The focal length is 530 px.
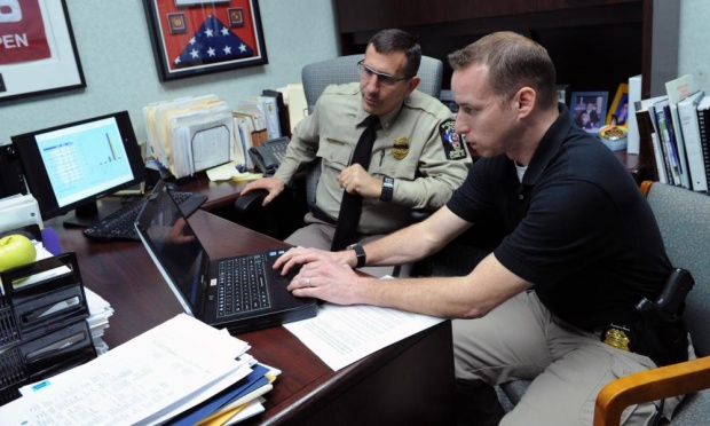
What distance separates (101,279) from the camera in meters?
1.38

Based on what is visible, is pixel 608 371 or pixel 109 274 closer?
pixel 608 371

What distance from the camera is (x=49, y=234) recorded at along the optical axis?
1.41 meters

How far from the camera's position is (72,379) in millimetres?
879

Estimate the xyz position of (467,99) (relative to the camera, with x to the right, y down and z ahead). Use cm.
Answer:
(25, -26, 118)

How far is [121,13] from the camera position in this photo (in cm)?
233

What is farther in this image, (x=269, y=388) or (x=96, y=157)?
(x=96, y=157)

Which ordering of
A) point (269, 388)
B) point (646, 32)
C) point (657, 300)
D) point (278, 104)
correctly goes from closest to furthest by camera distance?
point (269, 388), point (657, 300), point (646, 32), point (278, 104)

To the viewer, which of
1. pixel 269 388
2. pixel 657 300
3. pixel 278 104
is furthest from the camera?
pixel 278 104

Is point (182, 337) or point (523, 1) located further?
point (523, 1)

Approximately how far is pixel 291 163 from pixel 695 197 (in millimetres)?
1445

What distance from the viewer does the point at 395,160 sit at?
6.33 ft

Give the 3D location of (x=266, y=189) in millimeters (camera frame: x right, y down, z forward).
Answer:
(-348, -92, 2074)

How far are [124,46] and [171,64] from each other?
21cm

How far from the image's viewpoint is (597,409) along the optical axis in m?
0.92

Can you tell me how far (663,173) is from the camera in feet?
5.84

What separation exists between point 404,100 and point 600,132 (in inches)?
32.6

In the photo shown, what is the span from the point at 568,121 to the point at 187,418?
0.96m

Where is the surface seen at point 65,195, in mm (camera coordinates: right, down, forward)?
(-959, -59, 1753)

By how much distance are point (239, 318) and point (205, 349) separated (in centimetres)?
13

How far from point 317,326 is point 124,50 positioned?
189cm

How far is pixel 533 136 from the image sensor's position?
1186 mm

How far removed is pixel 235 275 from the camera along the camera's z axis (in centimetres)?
125
